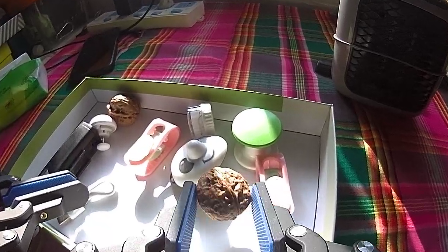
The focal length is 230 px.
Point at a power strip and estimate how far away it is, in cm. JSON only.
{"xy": [183, 14], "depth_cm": 33.4}
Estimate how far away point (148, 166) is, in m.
0.165
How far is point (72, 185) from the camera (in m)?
0.118
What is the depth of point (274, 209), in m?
0.094
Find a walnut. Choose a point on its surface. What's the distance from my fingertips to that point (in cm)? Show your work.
Where the fingertips would meet: pixel (223, 193), depth: about 12.9 cm
Walnut: pixel (224, 196), depth: about 10.9 cm
Forward = object depth - fingertip depth = 10.9 - 12.9 = -2.0 cm
Right of the fingertips: about 0.0 cm
Down from the fingertips: about -0.4 cm
Straight-line distance = sqrt(forward^2 + right^2 + down^2) = sqrt((-2.0)^2 + 0.0^2 + (-0.4)^2) = 2.0 cm
